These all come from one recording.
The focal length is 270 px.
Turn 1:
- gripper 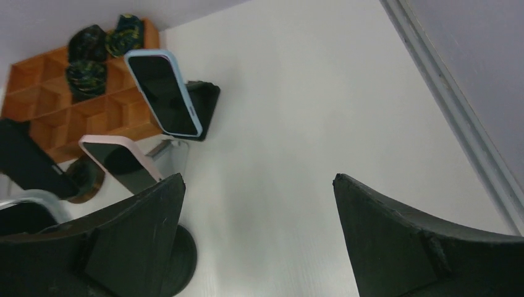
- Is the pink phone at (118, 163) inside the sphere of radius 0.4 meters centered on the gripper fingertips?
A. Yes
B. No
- A.
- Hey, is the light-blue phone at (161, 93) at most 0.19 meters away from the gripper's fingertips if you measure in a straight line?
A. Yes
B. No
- B.
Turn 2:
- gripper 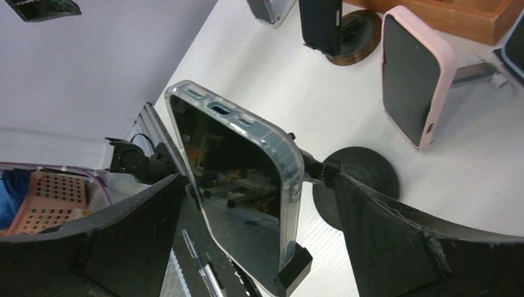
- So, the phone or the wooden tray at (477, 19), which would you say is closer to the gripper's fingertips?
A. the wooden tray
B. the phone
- B.
